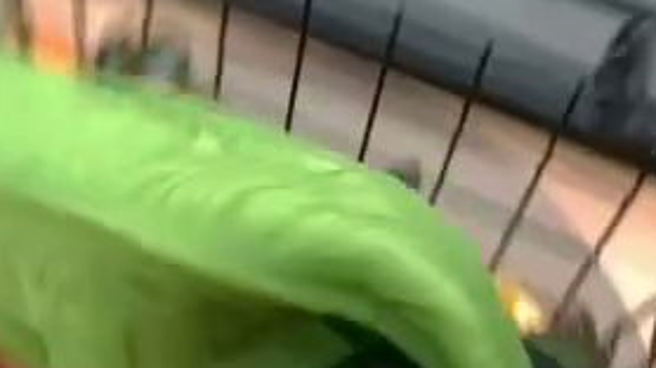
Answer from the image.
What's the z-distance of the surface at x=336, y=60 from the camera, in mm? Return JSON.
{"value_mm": 392}
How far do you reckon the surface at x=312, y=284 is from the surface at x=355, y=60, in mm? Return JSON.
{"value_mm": 316}
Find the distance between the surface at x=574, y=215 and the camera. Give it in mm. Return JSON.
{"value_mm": 351}
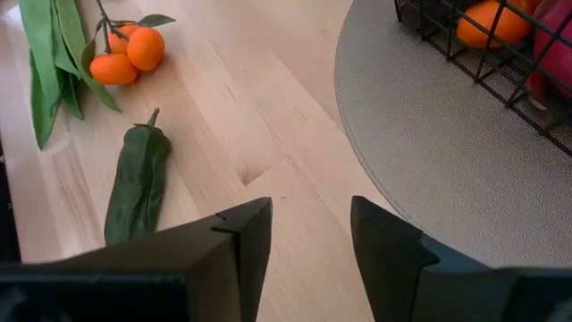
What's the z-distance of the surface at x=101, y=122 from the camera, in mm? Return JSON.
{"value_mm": 328}
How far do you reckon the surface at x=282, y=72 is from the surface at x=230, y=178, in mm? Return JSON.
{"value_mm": 115}
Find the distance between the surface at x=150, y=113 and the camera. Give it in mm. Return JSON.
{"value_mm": 314}
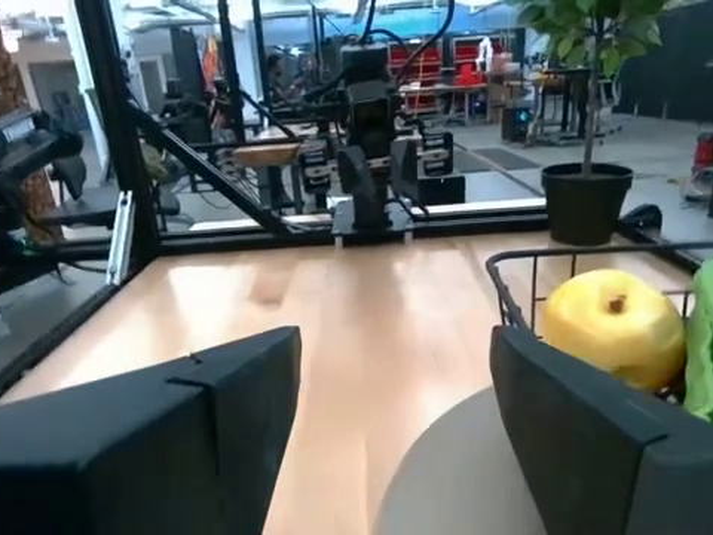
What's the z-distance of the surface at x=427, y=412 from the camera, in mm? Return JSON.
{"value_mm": 378}
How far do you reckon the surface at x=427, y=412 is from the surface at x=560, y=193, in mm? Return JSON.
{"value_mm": 422}
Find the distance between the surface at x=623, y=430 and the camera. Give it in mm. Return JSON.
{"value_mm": 69}
